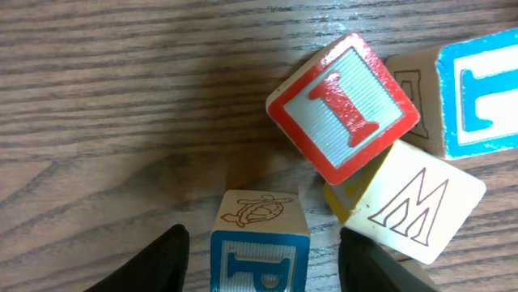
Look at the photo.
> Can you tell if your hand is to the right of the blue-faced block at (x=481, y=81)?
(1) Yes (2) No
2
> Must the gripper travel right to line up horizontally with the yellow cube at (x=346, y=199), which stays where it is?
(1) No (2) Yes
2
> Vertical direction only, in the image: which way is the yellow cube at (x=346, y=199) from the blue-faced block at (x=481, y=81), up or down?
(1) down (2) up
1
